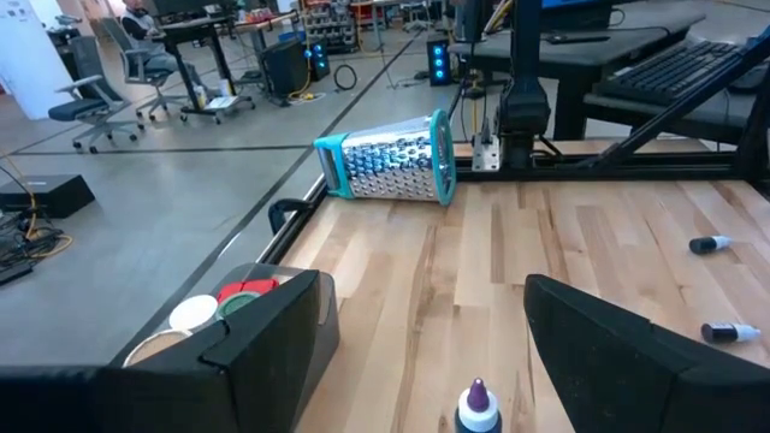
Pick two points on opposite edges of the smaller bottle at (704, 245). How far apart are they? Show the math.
Actual size ≈ 5.1 cm
Endpoints: (689, 247), (730, 242)
Size in the image = √((730 − 689)² + (247 − 242)²) = 41 px
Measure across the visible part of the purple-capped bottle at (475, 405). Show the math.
Actual size ≈ 2.7 cm
Endpoints: (458, 405), (497, 405)
Size in the image = 497 − 458 = 39 px
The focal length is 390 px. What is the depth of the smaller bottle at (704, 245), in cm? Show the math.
Depth = focal length × actual size / size in the image = 390 × 5.1 / 41 = 48.5 cm
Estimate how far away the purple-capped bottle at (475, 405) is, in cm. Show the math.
Depth = focal length × actual size / size in the image = 390 × 2.7 / 39 = 27.0 cm
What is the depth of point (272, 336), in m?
0.074
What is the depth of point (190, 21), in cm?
371.0
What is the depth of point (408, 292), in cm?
51.8
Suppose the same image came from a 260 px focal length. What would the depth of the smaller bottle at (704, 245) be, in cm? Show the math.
Depth = focal length × actual size / size in the image = 260 × 5.1 / 41 = 32.3 cm
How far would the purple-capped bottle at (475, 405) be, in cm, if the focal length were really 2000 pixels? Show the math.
Depth = focal length × actual size / size in the image = 2000 × 2.7 / 39 = 138.5 cm
